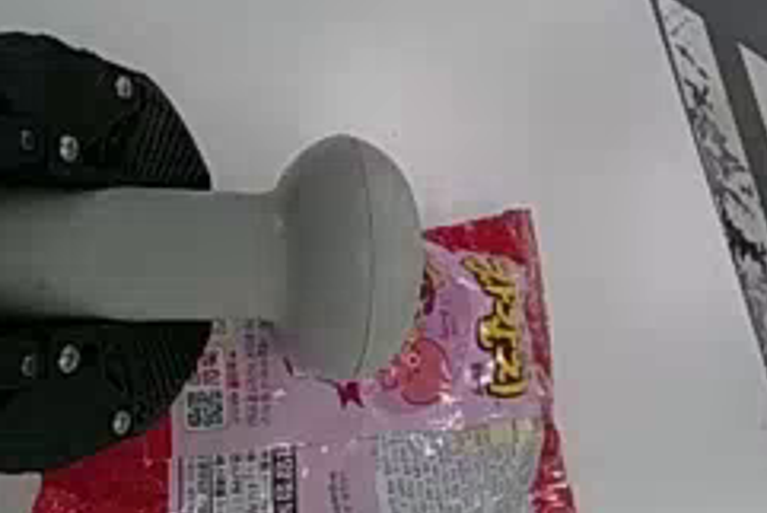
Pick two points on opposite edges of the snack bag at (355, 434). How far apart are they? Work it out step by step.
Real size ~ 20.9 cm
Endpoints: (35, 506), (547, 392)
Size in the image = sqrt((547 - 35)**2 + (506 - 392)**2) = 525 px
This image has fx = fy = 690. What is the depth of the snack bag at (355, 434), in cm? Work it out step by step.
Distance = focal length * real size / size in the image = 690 * 20.9 / 525 = 27.5 cm
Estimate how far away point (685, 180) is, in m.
0.61
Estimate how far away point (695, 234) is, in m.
0.59
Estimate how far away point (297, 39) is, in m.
0.37
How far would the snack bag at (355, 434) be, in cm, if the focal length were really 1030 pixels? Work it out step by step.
Distance = focal length * real size / size in the image = 1030 * 20.9 / 525 = 41.0 cm
